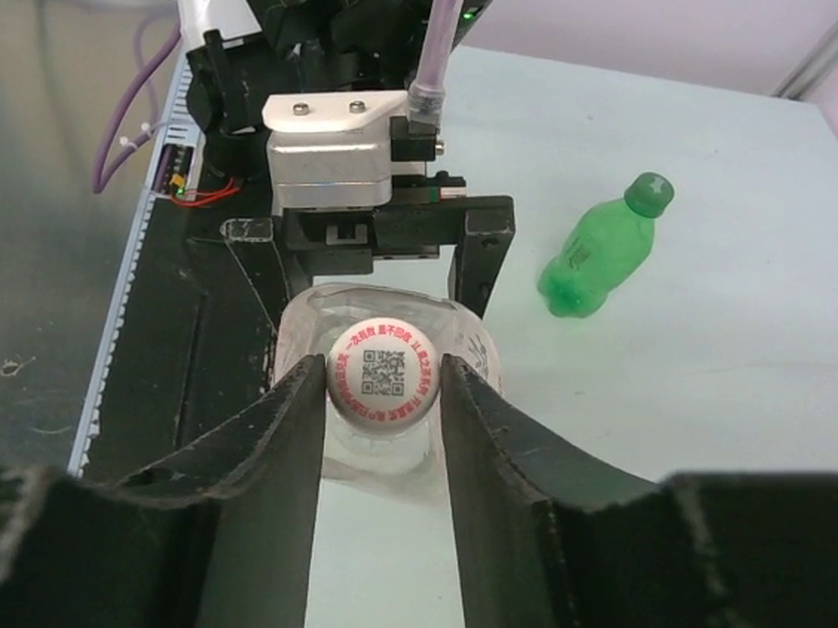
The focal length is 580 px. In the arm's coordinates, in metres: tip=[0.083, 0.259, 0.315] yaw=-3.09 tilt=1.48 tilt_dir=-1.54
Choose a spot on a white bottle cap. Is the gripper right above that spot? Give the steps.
White bottle cap: pixel (382, 362)
Where the gripper would land: (382, 365)
Gap right in the image ≈ 0.000 m
Gap up in the image ≈ 0.000 m
Image right, in the arm's axes = (cos(yaw), sin(yaw)) = (cos(-3.09), sin(-3.09)) = (-0.999, -0.052)
Image up, in the arm's axes = (-sin(yaw), cos(yaw)) = (0.052, -0.999)
Move = gap right * image right + gap up * image up = 0.000 * (-0.999, -0.052) + 0.000 * (0.052, -0.999) = (0.000, 0.000) m
Target = tip + move = (0.083, 0.259) + (0.000, 0.000) = (0.083, 0.259) m
Distance to move = sqrt(0.000^2 + 0.000^2) = 0.000 m
Lined up (within 0.02 m)? 0.000 < 0.02, so yes
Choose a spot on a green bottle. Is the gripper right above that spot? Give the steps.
Green bottle: pixel (612, 238)
Where the gripper would land: (382, 365)
Gap right in the image ≈ 0.215 m
Gap up in the image ≈ 0.223 m
Image right, in the arm's axes = (cos(yaw), sin(yaw)) = (cos(-3.09), sin(-3.09)) = (-0.999, -0.052)
Image up, in the arm's axes = (-sin(yaw), cos(yaw)) = (0.052, -0.999)
Move = gap right * image right + gap up * image up = 0.215 * (-0.999, -0.052) + 0.223 * (0.052, -0.999) = (-0.203, -0.234) m
Target = tip + move = (0.083, 0.259) + (-0.203, -0.234) = (-0.120, 0.025) m
Distance to move = sqrt((-0.203)^2 + (-0.234)^2) = 0.310 m
Lined up (within 0.02 m)? 0.310 >= 0.02, so no
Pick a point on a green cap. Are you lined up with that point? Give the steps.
Green cap: pixel (650, 193)
Where the gripper would land: (382, 365)
Gap right in the image ≈ 0.222 m
Gap up in the image ≈ 0.230 m
Image right, in the arm's axes = (cos(yaw), sin(yaw)) = (cos(-3.09), sin(-3.09)) = (-0.999, -0.052)
Image up, in the arm's axes = (-sin(yaw), cos(yaw)) = (0.052, -0.999)
Move = gap right * image right + gap up * image up = 0.222 * (-0.999, -0.052) + 0.230 * (0.052, -0.999) = (-0.210, -0.241) m
Target = tip + move = (0.083, 0.259) + (-0.210, -0.241) = (-0.127, 0.018) m
Distance to move = sqrt((-0.210)^2 + (-0.241)^2) = 0.320 m
Lined up (within 0.02 m)? 0.320 >= 0.02, so no
